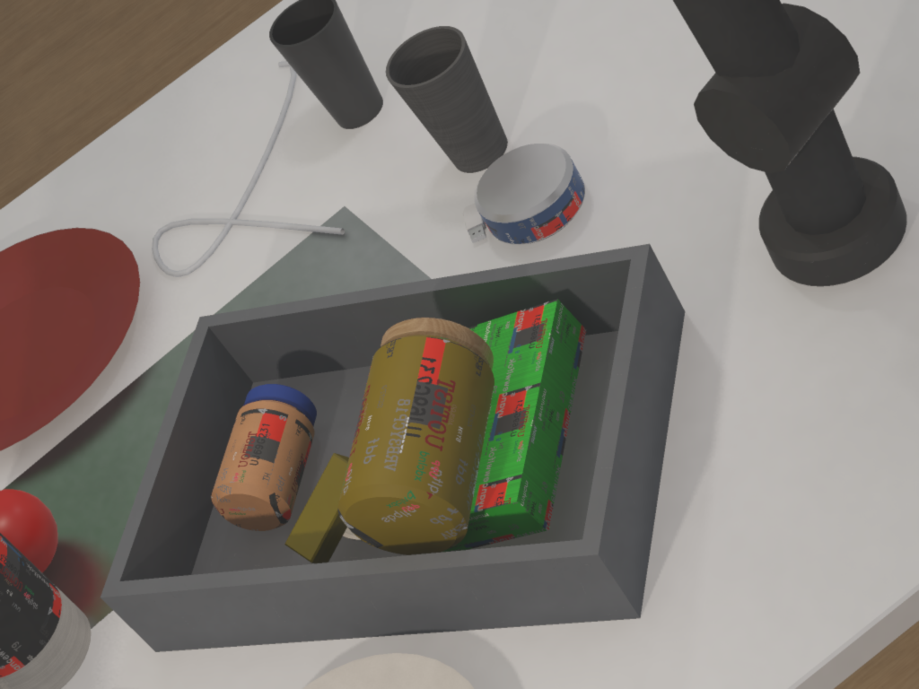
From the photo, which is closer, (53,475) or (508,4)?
(53,475)

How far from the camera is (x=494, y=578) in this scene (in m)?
1.195

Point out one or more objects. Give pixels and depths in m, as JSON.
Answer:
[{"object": "cup", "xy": [449, 96], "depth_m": 1.497}]

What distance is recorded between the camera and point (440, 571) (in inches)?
47.26

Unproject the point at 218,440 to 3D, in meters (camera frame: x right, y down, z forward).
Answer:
(-0.188, 0.075, 1.452)

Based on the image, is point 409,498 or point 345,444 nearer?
point 409,498

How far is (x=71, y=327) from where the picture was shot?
166.1cm

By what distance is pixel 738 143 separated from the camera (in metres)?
1.244

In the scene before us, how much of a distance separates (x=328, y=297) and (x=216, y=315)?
102 millimetres

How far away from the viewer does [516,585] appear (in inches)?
47.11

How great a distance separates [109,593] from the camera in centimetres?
131.4

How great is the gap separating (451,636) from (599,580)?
13.4 cm

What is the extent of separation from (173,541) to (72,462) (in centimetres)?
20.3

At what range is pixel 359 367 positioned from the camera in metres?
1.465

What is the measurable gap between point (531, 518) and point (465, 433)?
0.072 m

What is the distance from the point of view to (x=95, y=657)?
4.555ft

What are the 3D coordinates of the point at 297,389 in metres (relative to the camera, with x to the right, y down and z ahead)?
(-0.129, 0.036, 1.479)

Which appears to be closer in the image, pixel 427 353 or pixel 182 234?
pixel 427 353
